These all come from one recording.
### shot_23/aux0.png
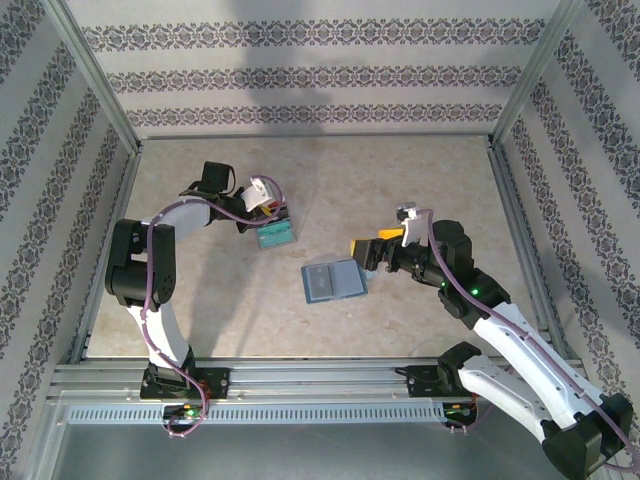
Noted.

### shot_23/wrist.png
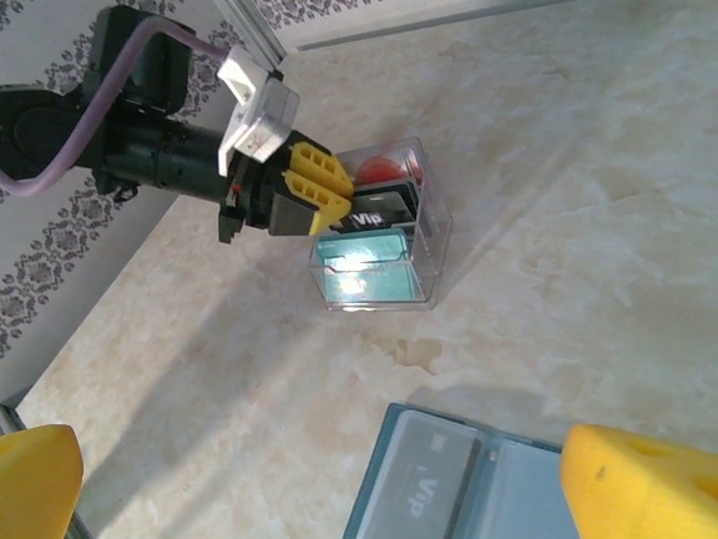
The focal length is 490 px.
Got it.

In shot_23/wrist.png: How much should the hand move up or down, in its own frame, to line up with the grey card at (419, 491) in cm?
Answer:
19.1 down
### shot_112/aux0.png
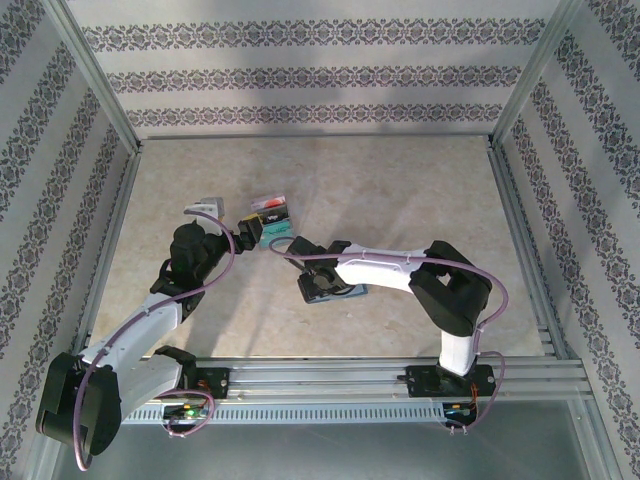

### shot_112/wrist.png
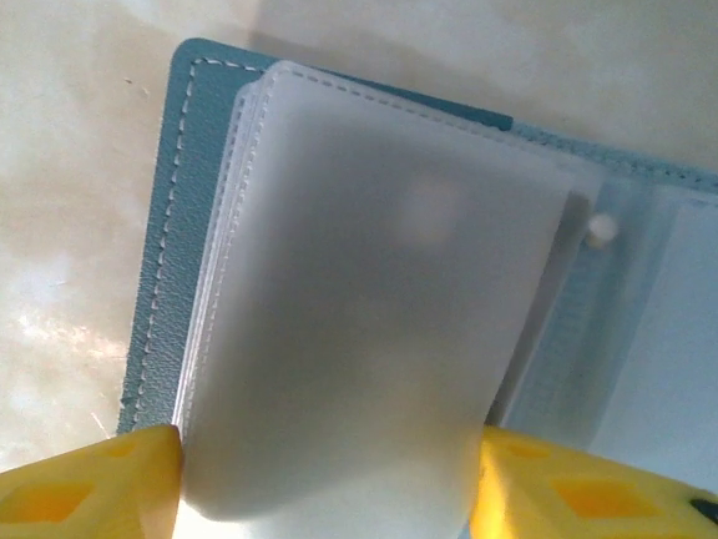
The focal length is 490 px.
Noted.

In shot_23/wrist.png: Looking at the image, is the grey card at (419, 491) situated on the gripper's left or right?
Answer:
right
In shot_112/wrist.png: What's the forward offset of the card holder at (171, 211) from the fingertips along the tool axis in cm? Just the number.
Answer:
1.3
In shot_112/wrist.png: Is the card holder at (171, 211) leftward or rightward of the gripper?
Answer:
left
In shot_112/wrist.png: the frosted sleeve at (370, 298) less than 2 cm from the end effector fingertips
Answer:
No.
